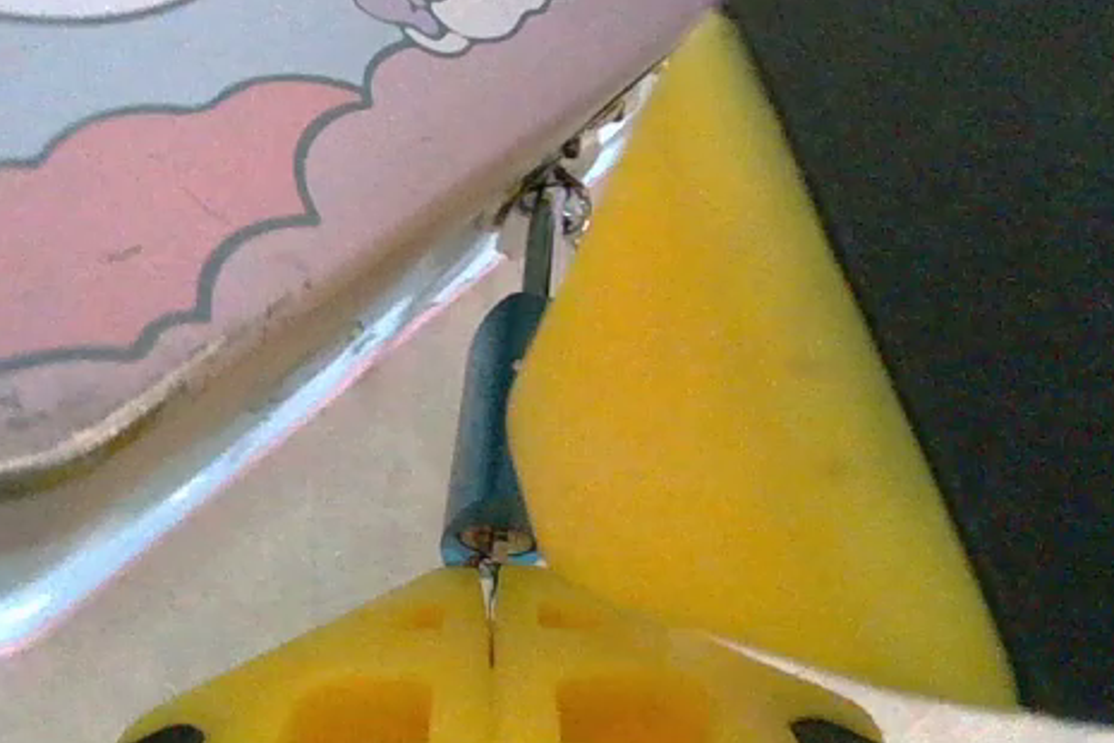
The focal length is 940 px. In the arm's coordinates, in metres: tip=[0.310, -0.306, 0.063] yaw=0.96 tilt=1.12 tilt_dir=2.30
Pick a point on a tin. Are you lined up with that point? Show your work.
Tin: at (92, 121)
Where the gripper would land if it went straight down: (492, 622)
Offset right in the image ≈ -0.046 m
Offset up in the image ≈ 0.022 m
Image right, in the arm's axes = (cos(yaw), sin(yaw)) = (cos(0.96), sin(0.96)) = (0.574, 0.819)
Image up, in the arm's axes = (-sin(yaw), cos(yaw)) = (-0.819, 0.574)
Move = offset right * image right + offset up * image up = -0.046 * (0.574, 0.819) + 0.022 * (-0.819, 0.574) = (-0.044, -0.025) m
Goal = tip + move = (0.310, -0.306) + (-0.044, -0.025) = (0.266, -0.331) m
Length of the move = sqrt((-0.044)^2 + (-0.025)^2) = 0.051 m
Lined up (within 0.02 m)? 0.051 >= 0.02, so no
